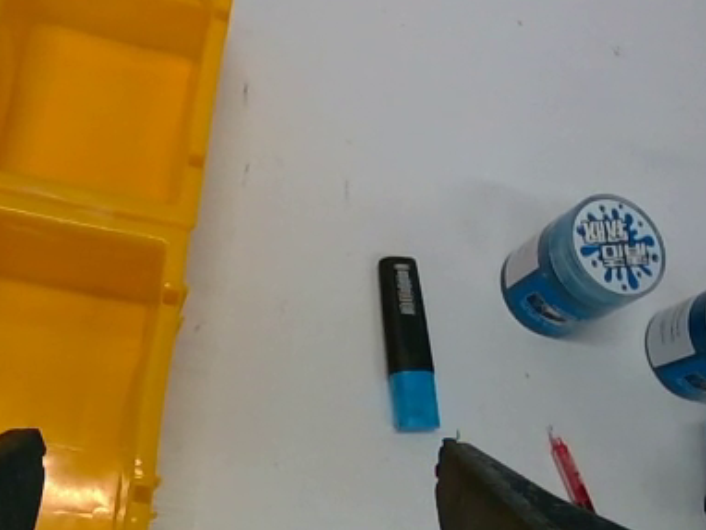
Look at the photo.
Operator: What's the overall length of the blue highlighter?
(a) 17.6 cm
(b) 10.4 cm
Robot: b
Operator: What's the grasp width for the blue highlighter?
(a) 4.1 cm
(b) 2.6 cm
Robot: b
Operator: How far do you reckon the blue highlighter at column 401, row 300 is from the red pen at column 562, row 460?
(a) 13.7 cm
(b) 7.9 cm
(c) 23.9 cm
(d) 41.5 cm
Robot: a
